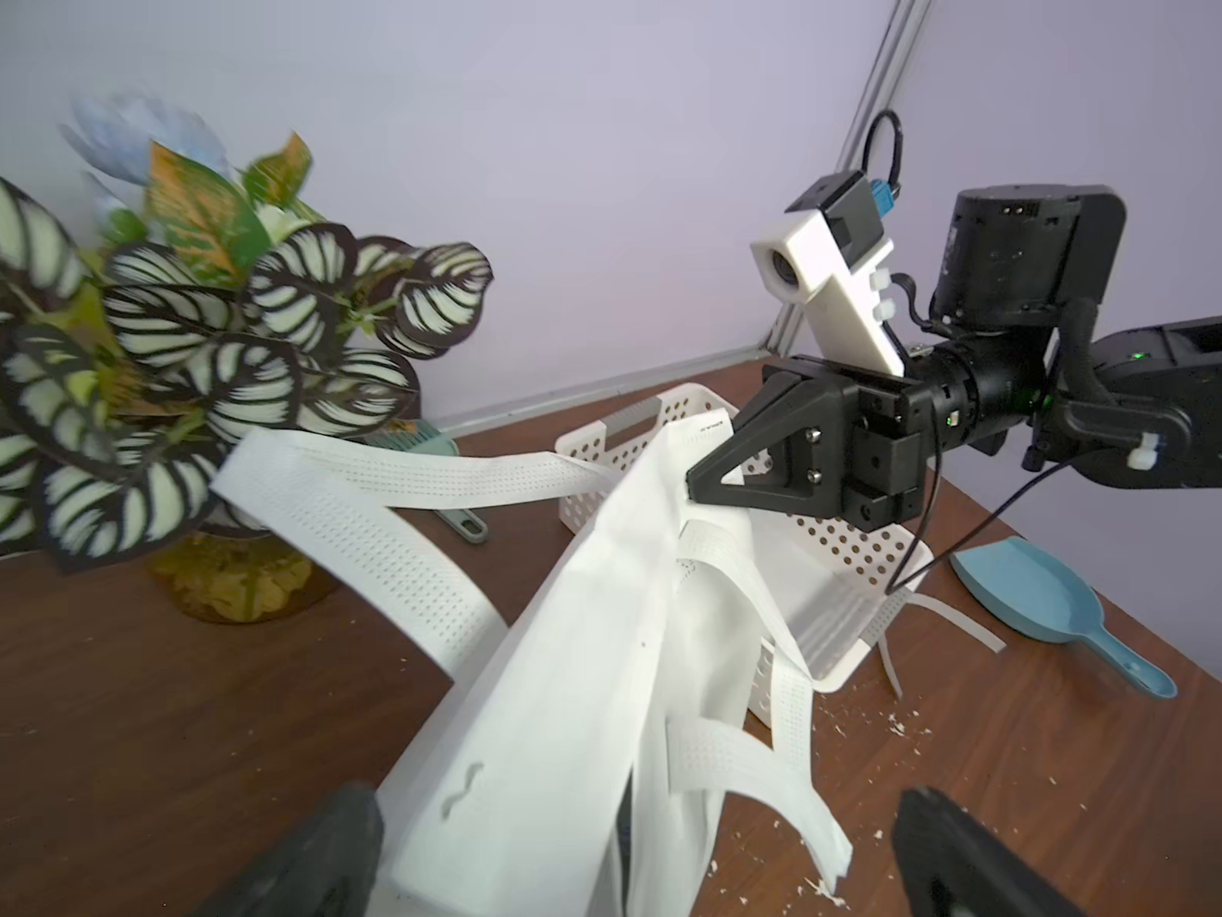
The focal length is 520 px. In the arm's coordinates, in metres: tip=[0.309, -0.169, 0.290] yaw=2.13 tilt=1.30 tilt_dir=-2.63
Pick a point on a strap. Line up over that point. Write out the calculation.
Strap: at (715, 756)
Where the gripper would land: (611, 855)
Offset right in the picture ≈ 0.039 m
Offset up in the picture ≈ 0.038 m
Picture right, in the arm's axes = (cos(yaw), sin(yaw)) = (cos(2.13), sin(2.13)) = (-0.531, 0.848)
Picture up, in the arm's axes = (-sin(yaw), cos(yaw)) = (-0.848, -0.531)
Move = offset right × picture right + offset up × picture up = 0.039 × (-0.531, 0.848) + 0.038 × (-0.848, -0.531) = (-0.053, 0.013) m
Goal = tip + move = (0.309, -0.169) + (-0.053, 0.013) = (0.256, -0.156) m
Distance to move = √((-0.053)² + 0.013²) = 0.055 m
Already lined up (within 0.02 m)? 0.055 ≥ 0.02, so no
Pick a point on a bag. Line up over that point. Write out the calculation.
Bag: at (597, 699)
Where the gripper would land: (611, 855)
Offset right in the picture ≈ -0.005 m
Offset up in the picture ≈ 0.034 m
Picture right, in the arm's axes = (cos(yaw), sin(yaw)) = (cos(2.13), sin(2.13)) = (-0.531, 0.848)
Picture up, in the arm's axes = (-sin(yaw), cos(yaw)) = (-0.848, -0.531)
Move = offset right × picture right + offset up × picture up = -0.005 × (-0.531, 0.848) + 0.034 × (-0.848, -0.531) = (-0.026, -0.022) m
Goal = tip + move = (0.309, -0.169) + (-0.026, -0.022) = (0.283, -0.191) m
Distance to move = √((-0.026)² + (-0.022)²) = 0.034 m
Already lined up (within 0.02 m)? 0.034 ≥ 0.02, so no
